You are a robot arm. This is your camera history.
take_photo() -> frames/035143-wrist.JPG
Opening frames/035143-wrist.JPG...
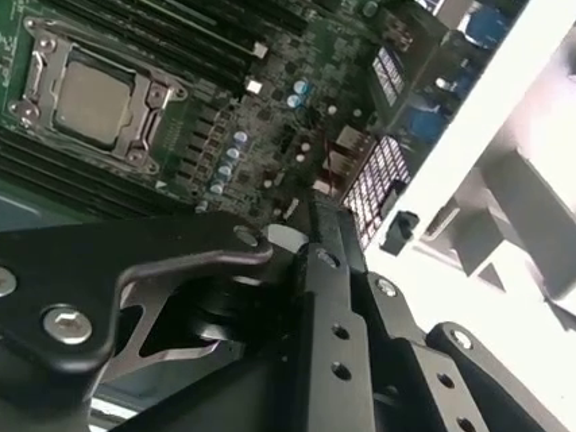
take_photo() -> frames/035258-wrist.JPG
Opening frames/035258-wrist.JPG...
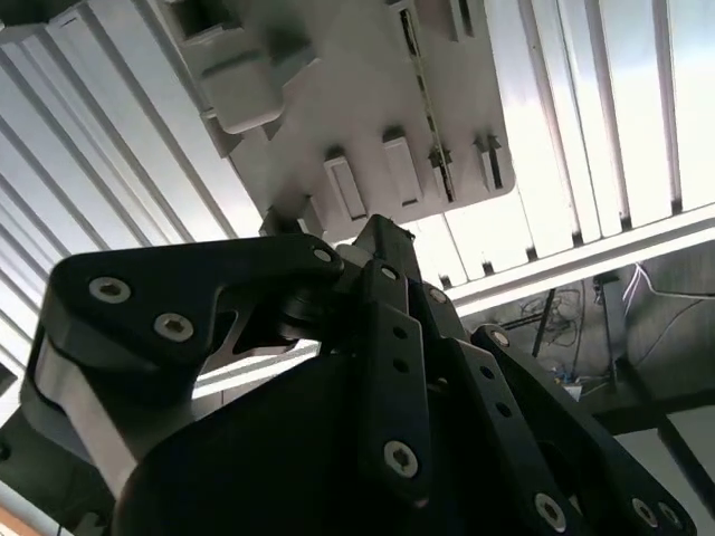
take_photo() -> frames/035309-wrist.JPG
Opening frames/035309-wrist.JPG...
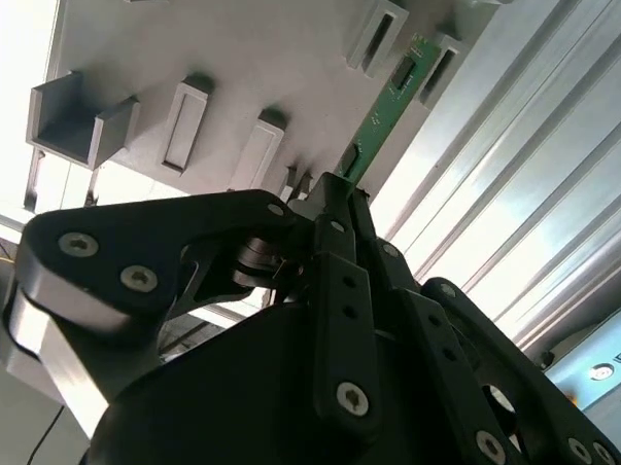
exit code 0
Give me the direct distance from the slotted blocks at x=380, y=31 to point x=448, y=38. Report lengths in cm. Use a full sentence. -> Point x=448, y=38 lies at a distance from the slotted blocks at x=380, y=31 of about 3.3 centimetres.
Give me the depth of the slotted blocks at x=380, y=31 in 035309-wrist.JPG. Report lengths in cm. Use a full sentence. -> The distance from the camera to the slotted blocks at x=380, y=31 in 035309-wrist.JPG is 20.0 centimetres.
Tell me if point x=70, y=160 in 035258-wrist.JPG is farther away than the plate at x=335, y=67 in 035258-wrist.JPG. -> Yes
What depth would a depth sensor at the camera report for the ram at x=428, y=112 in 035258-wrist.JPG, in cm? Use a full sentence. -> Measured from the camera, the ram at x=428, y=112 in 035258-wrist.JPG is 32.3 centimetres away.
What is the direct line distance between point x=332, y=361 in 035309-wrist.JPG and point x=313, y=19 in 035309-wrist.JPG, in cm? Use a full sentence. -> The vector from point x=332, y=361 in 035309-wrist.JPG to point x=313, y=19 in 035309-wrist.JPG has a length of 19.8 centimetres.
